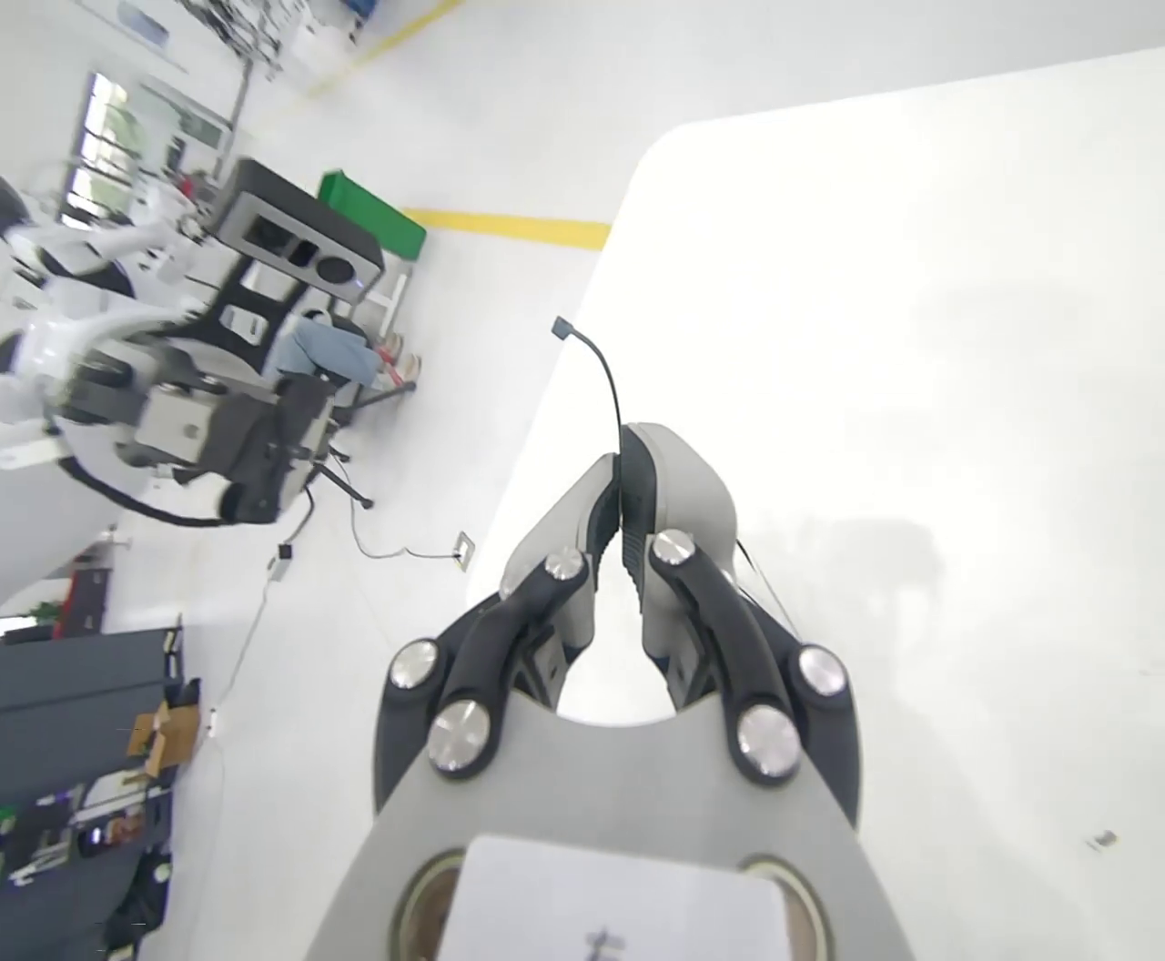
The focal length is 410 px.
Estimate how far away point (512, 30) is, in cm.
213.5
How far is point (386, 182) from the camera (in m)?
2.784
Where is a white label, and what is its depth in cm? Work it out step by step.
Location: (528, 899)
Edge pixels: (454, 898), (782, 898)
Size in the image = 782 - 454 = 328 px
Real size ≈ 3.5 cm
Depth = focal length * real size / size in the image = 410 * 3.5 / 328 = 4.4 cm
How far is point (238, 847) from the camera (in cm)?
243.6
